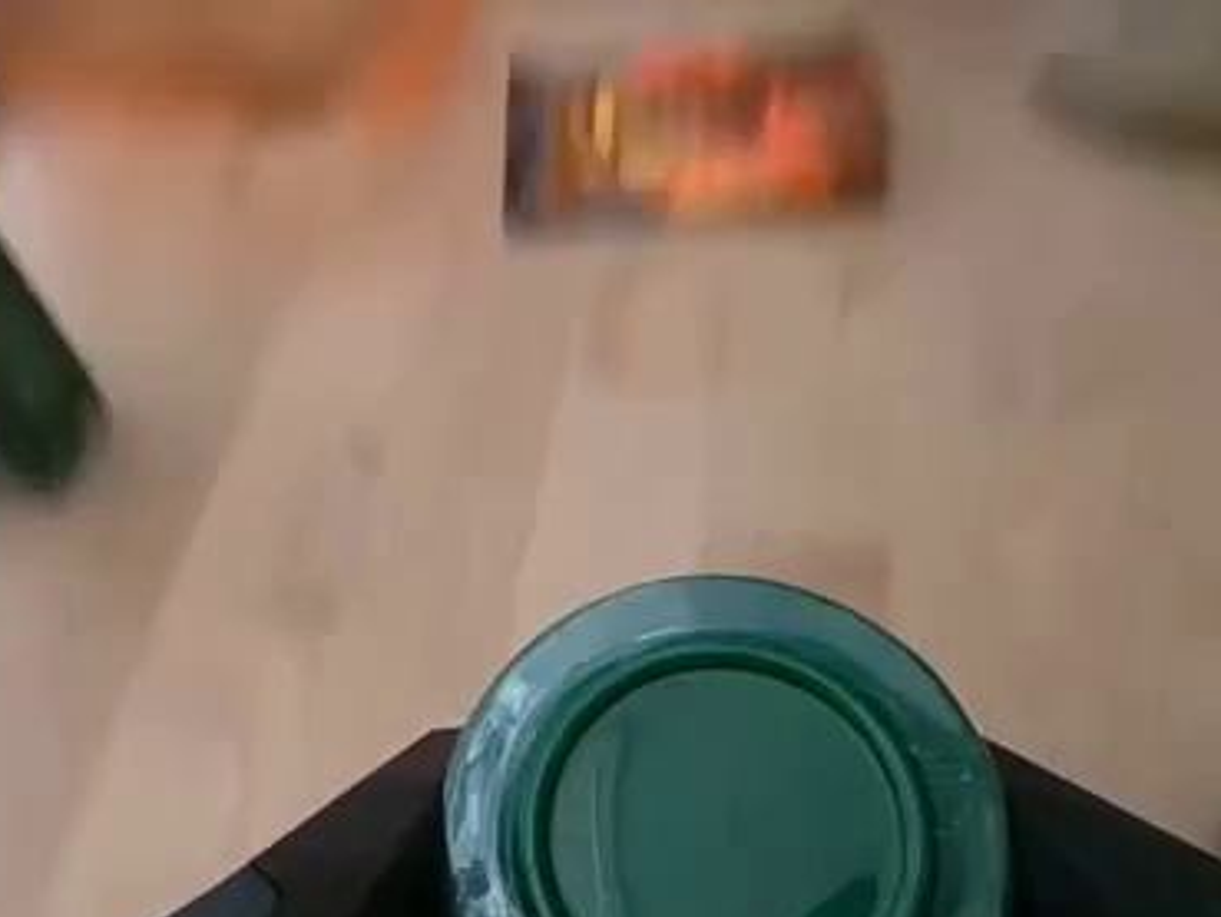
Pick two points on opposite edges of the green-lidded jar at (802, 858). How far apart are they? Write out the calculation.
Physical size ≈ 4.0 cm
Endpoints: (452, 874), (1004, 849)
Size in pixels = √((1004 − 452)² + (874 − 849)²) = 553 px
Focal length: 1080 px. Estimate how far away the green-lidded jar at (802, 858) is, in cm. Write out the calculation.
Depth = focal length × physical size ÷ size in pixels = 1080 × 4.0 ÷ 553 = 7.8 cm
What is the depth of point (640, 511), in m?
0.291
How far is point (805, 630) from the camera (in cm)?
8.4
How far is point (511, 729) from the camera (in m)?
0.082
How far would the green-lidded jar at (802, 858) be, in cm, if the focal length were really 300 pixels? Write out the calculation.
Depth = focal length × physical size ÷ size in pixels = 300 × 4.0 ÷ 553 = 2.2 cm
